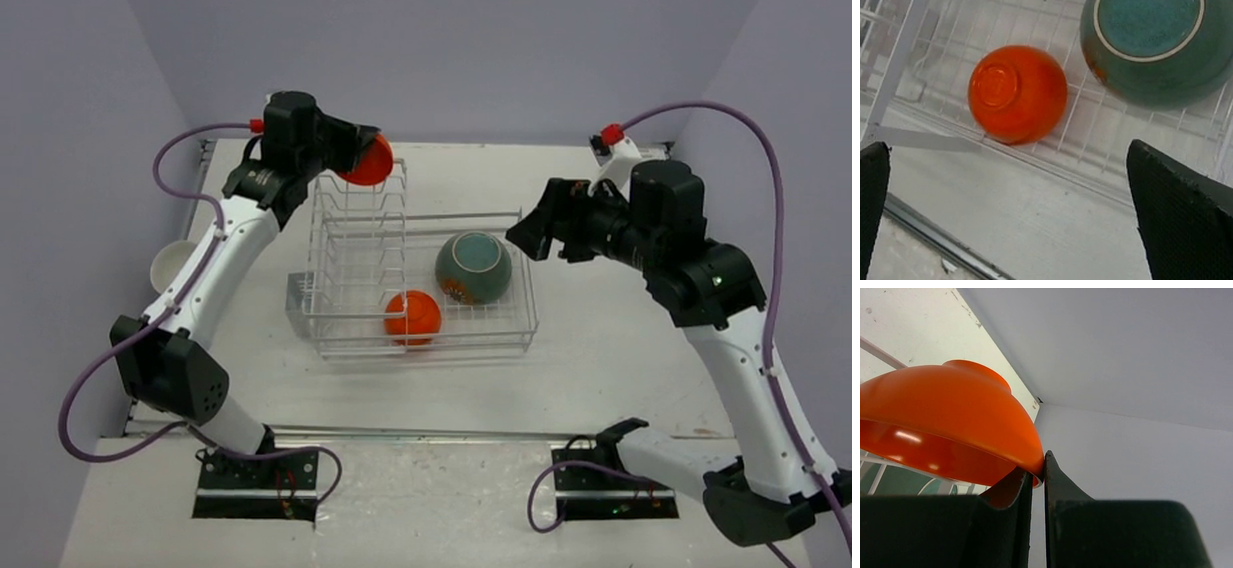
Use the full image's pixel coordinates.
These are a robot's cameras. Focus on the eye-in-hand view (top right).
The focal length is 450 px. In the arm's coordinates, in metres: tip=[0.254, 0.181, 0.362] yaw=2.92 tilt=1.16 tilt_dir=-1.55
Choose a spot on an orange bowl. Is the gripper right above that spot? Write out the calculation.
Orange bowl: at (1016, 93)
Spot straight below the gripper: (1176, 170)
Gap right in the image ≈ -0.127 m
Gap up in the image ≈ 0.072 m
Image right, in the arm's axes = (cos(yaw), sin(yaw)) = (cos(2.92), sin(2.92)) = (-0.976, 0.220)
Image up, in the arm's axes = (-sin(yaw), cos(yaw)) = (-0.220, -0.976)
Move = gap right × image right + gap up × image up = -0.127 × (-0.976, 0.220) + 0.072 × (-0.220, -0.976) = (0.108, -0.098) m
New position = tip + move = (0.254, 0.181) + (0.108, -0.098) = (0.362, 0.083) m
Length of the move = √(0.108² + (-0.098)²) = 0.146 m
Lined up (within 0.02 m)? 0.146 ≥ 0.02, so no
